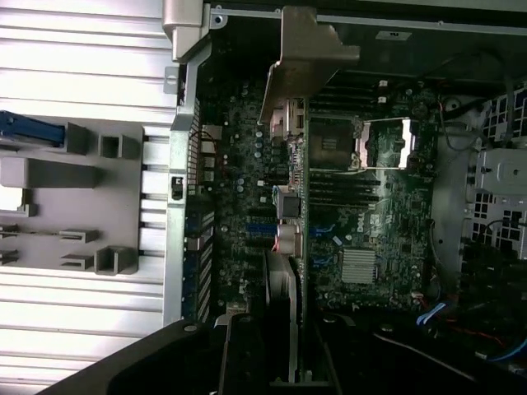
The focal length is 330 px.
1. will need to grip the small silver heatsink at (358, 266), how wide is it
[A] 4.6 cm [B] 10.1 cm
[A]
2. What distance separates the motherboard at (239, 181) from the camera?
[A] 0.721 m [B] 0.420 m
[B]
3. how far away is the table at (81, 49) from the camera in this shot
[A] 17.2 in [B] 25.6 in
[A]
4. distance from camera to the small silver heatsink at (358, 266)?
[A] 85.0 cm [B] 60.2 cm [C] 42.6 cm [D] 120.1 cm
[C]
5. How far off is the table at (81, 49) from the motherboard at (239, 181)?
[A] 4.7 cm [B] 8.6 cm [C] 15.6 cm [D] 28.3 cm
[D]
